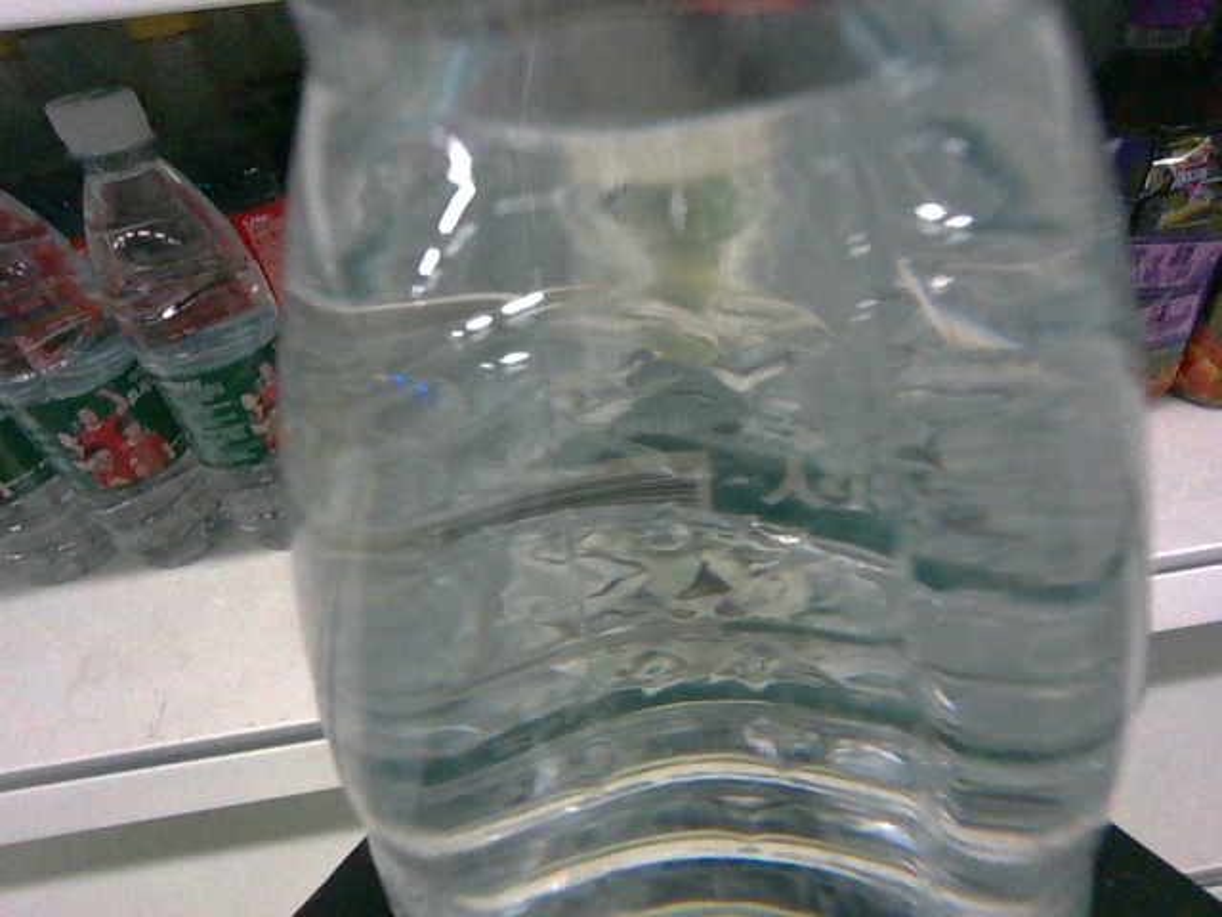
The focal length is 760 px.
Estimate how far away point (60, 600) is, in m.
0.41
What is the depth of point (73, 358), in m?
0.33
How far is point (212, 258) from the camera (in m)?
0.33
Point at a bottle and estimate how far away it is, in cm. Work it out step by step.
Location: (184, 287)
Edge pixels: (132, 343), (258, 270)
Size in the image = √((258 - 132)² + (343 - 270)²) = 146 px
True size ≈ 6.1 cm
Depth = focal length · true size / size in the image = 760 · 6.1 / 146 = 31.8 cm
